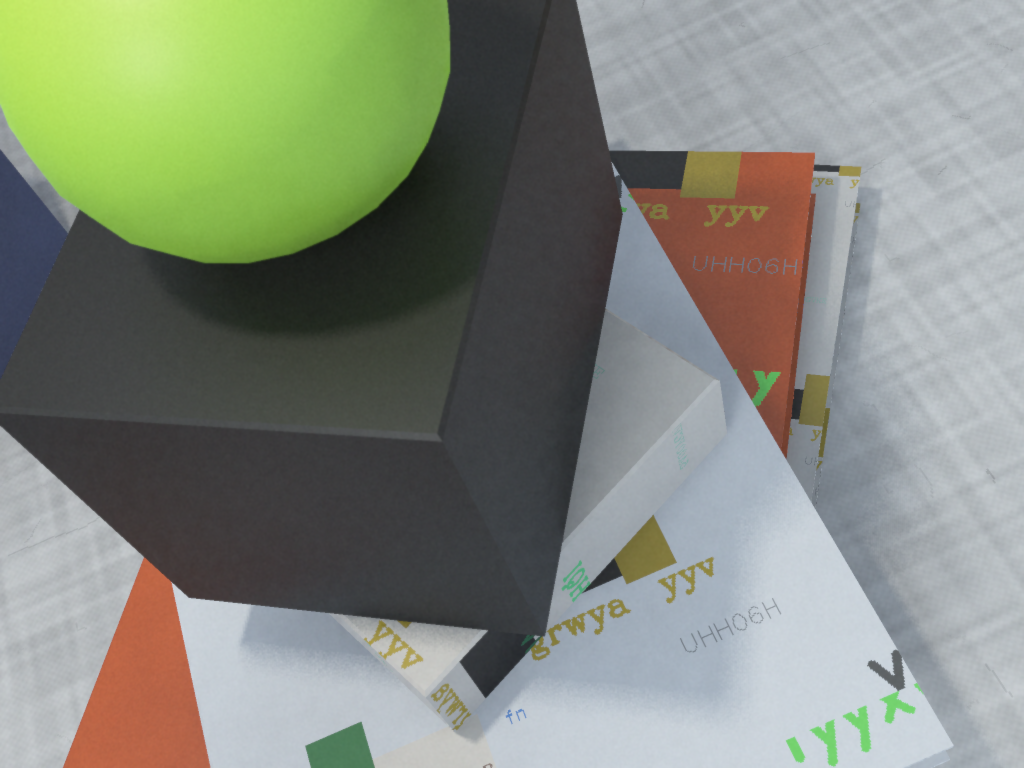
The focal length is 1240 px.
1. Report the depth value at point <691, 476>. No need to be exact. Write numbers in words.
eleven inches
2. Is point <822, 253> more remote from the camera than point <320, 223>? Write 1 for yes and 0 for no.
1
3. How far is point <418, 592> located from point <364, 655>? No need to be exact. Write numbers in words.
two inches
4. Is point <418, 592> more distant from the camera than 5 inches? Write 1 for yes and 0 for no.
1
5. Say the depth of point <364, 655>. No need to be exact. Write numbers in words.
eleven inches
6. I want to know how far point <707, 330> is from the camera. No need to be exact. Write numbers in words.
twelve inches
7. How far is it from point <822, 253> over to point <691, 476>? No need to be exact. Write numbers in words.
four inches
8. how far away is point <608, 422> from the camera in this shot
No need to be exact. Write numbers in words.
eleven inches
